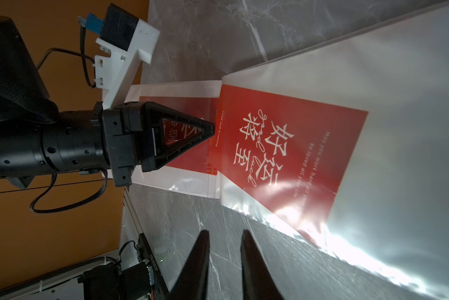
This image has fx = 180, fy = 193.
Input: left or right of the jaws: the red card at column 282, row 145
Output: right
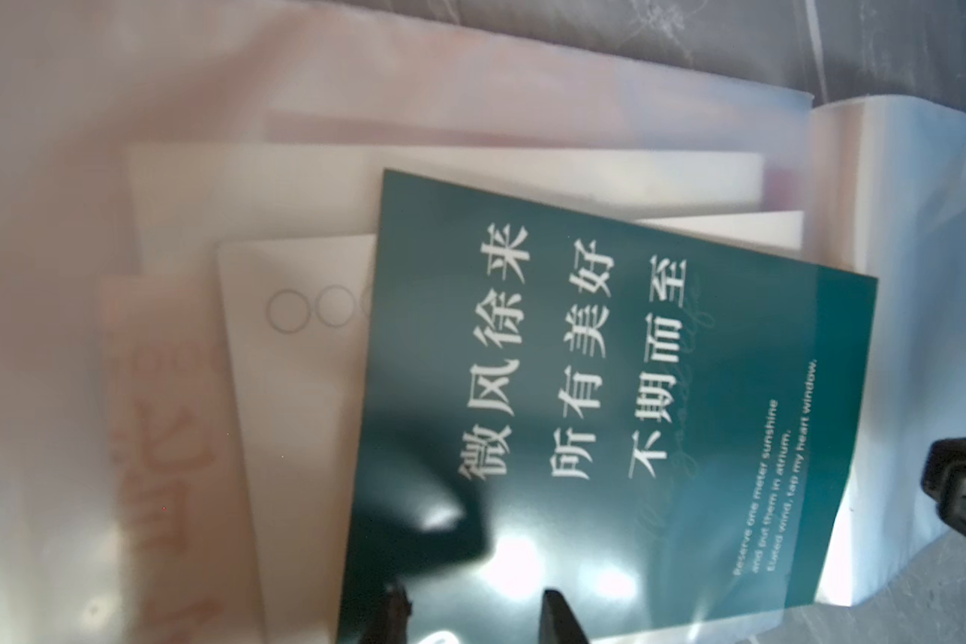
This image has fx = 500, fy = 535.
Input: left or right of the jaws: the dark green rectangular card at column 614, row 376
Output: right
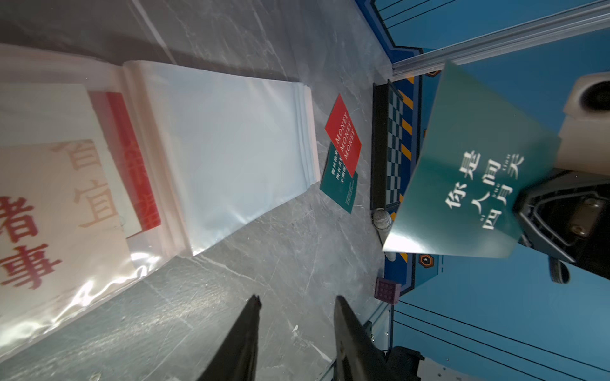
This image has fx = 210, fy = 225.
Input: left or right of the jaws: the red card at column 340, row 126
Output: right
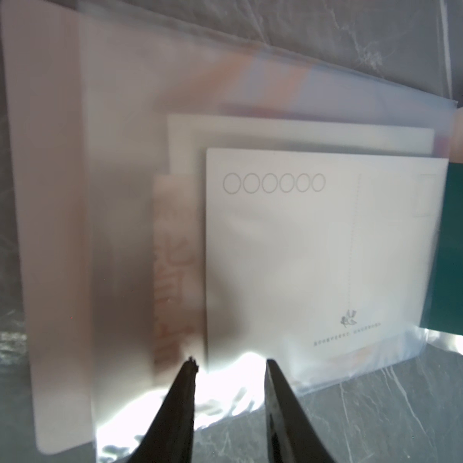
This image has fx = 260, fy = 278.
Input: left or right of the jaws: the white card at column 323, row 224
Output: right
